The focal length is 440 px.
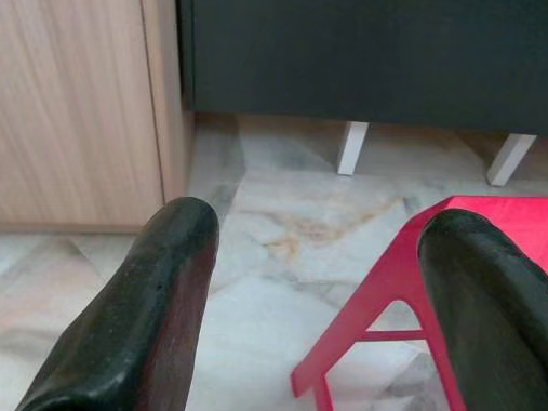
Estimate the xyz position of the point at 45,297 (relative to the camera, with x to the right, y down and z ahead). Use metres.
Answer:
(-0.383, 0.155, 0.746)

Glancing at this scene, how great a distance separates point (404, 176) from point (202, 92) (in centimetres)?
56.1

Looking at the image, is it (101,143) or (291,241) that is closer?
(101,143)

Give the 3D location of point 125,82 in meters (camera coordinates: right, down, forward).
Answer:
(-0.186, -0.154, 0.561)

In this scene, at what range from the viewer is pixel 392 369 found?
0.721m

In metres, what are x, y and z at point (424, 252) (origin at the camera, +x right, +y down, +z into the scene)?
(0.035, 0.011, 0.102)

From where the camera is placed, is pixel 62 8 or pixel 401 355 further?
pixel 401 355

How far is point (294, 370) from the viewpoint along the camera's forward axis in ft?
2.243

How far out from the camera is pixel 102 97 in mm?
574

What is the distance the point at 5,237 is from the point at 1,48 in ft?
1.385

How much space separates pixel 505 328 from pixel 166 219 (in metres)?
0.066

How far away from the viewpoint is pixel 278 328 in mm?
754

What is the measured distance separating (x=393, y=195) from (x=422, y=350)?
0.394 metres

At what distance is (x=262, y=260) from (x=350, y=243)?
19.2cm

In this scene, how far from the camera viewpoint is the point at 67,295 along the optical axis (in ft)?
2.464

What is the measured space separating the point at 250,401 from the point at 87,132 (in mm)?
458

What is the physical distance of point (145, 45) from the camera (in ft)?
1.730

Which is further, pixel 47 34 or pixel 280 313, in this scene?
pixel 280 313

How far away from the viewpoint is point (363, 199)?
1.006m

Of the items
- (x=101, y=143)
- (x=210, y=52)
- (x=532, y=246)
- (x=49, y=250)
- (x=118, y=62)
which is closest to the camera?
(x=532, y=246)

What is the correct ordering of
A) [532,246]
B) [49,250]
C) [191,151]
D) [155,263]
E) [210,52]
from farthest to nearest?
1. [191,151]
2. [49,250]
3. [210,52]
4. [532,246]
5. [155,263]

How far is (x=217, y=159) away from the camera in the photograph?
104.4 centimetres

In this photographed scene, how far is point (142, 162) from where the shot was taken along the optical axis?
65.6 cm
